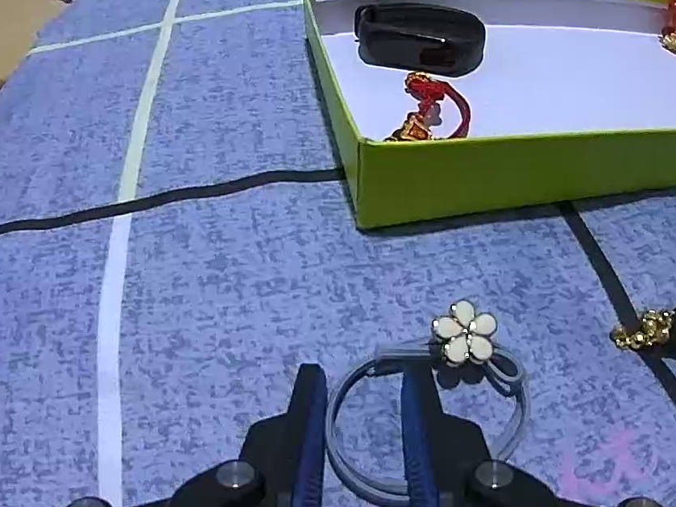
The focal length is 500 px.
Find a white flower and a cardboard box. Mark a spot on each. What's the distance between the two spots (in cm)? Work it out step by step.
White flower: pixel (460, 331), depth: about 12.2 cm
Cardboard box: pixel (577, 95), depth: about 21.7 cm
Gap across the image: about 12.5 cm
Depth gap = 21.7 - 12.2 = 9.5 cm
Total distance = sqrt(gap across the image^2 + depth gap^2) = sqrt(12.5^2 + 9.5^2) = 15.7 cm
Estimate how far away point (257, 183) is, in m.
0.17
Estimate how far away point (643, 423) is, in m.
0.12
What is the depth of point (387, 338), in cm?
13.6
